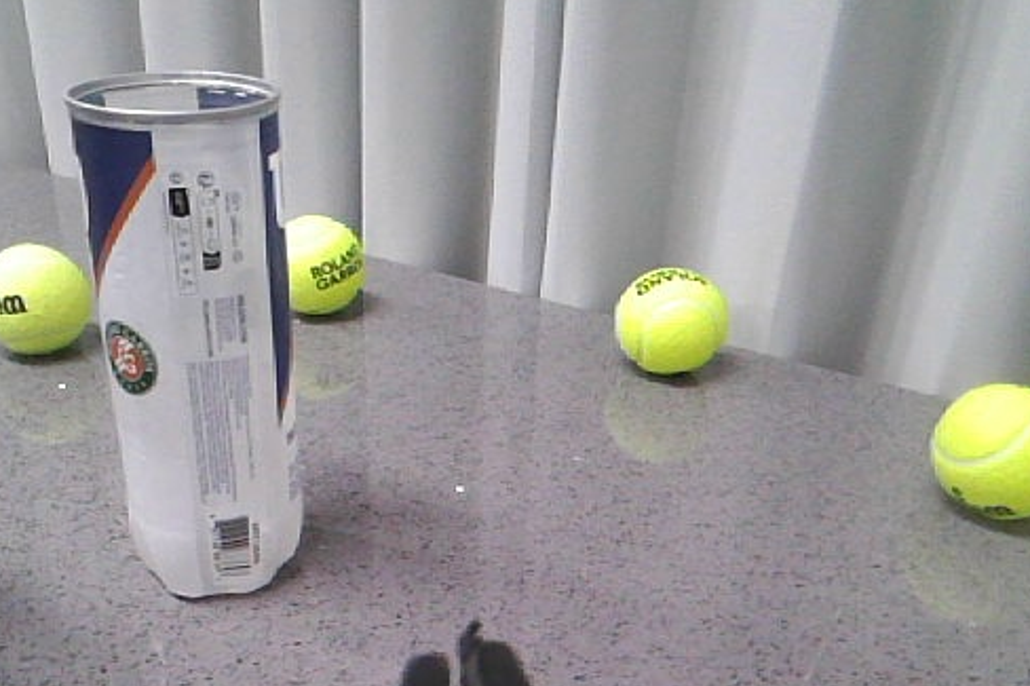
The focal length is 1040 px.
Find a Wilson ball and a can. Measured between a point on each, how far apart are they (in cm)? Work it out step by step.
Wilson ball: at (34, 296), depth ~ 62.4 cm
Can: at (180, 148), depth ~ 34.8 cm
Gap across the image ~ 15.6 cm
Depth gap = 62.4 - 34.8 = 27.6 cm
Distance = sqrt(gap across the image**2 + depth gap**2) = sqrt(15.6**2 + 27.6**2) = 31.7 cm
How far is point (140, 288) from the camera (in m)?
0.375
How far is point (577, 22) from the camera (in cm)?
67.0
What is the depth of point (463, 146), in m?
0.771
